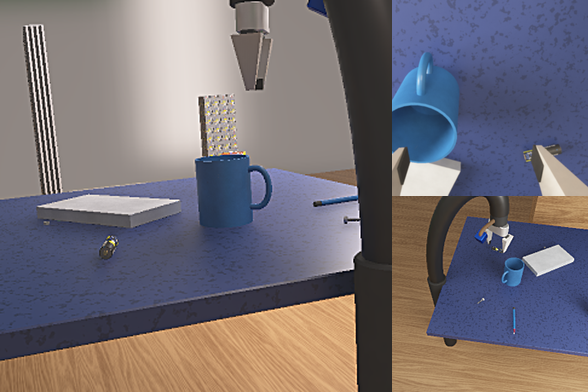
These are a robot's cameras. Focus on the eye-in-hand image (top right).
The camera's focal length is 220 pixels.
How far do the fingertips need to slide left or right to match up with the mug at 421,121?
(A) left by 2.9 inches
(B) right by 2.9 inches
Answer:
A
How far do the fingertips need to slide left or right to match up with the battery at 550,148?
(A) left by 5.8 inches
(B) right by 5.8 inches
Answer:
B
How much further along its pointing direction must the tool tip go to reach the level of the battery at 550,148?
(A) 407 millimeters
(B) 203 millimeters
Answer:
B
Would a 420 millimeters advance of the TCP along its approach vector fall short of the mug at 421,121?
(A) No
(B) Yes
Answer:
A
